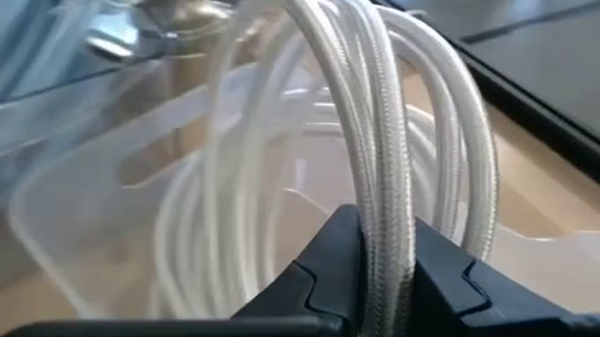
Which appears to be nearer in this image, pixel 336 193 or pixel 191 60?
pixel 336 193

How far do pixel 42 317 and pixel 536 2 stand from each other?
2.984m

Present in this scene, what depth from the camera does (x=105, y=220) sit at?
0.820 feet

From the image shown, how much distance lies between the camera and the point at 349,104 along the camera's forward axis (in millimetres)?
96

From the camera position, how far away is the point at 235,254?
175mm

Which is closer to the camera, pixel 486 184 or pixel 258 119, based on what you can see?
pixel 486 184

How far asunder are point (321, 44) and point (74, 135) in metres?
0.144

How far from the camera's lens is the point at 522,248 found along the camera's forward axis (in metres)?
0.232

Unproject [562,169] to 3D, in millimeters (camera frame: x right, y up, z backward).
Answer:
(175, -1, -281)

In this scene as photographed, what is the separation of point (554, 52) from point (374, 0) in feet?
6.981

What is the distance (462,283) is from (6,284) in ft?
0.786

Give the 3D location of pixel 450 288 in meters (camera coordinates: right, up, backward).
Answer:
(0.023, -0.018, -0.065)

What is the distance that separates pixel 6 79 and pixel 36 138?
0.207 ft

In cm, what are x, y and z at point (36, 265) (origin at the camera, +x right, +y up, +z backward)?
(-13.4, -4.9, -23.8)

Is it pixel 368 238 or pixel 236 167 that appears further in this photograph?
pixel 236 167

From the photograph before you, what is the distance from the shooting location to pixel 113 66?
18.7 centimetres

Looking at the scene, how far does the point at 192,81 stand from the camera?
0.336m

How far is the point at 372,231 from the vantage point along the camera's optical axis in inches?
3.37

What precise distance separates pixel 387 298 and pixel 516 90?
29.4cm

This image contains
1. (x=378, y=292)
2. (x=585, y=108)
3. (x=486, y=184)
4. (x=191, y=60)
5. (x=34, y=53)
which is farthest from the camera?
(x=585, y=108)

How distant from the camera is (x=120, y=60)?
0.604 ft

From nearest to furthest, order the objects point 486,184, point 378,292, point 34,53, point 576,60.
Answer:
point 378,292, point 486,184, point 34,53, point 576,60

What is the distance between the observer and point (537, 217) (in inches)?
9.96
